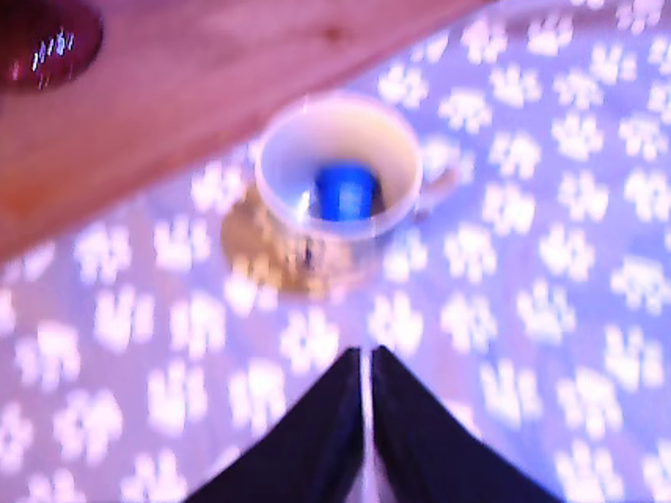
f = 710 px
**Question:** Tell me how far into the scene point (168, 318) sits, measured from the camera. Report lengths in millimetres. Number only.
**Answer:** 369

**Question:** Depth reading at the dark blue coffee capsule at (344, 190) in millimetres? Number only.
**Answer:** 359

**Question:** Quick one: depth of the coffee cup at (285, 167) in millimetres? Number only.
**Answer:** 357

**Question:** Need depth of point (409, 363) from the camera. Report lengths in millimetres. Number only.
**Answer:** 362

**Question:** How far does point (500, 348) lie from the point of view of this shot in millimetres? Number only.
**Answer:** 367

